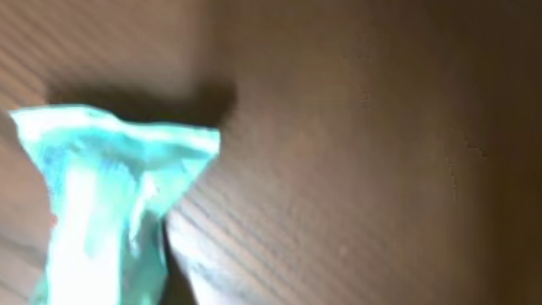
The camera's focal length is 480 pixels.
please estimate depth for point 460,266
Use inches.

~9.2 in

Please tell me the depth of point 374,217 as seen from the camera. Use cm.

~22.8 cm

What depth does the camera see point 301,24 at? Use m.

~0.218 m

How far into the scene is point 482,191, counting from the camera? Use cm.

~23.0 cm

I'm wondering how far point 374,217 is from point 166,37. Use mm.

~127 mm

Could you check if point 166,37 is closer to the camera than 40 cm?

Yep

